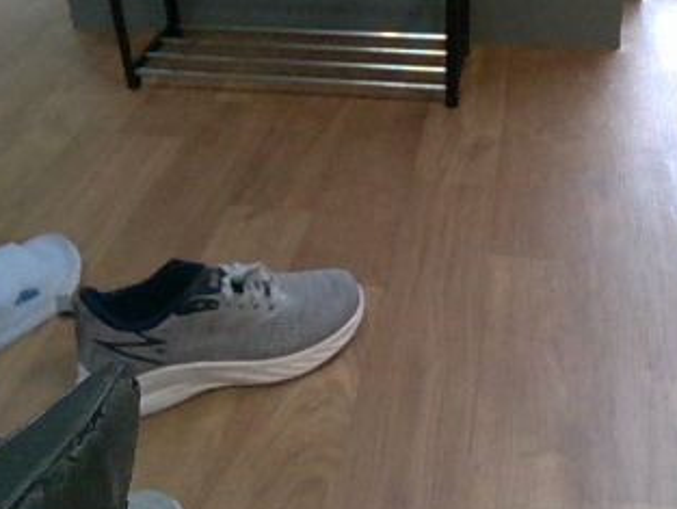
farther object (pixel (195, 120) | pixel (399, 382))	pixel (195, 120)
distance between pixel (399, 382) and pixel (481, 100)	589 millimeters
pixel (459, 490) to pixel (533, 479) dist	61 millimeters
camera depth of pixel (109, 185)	1106 millimeters
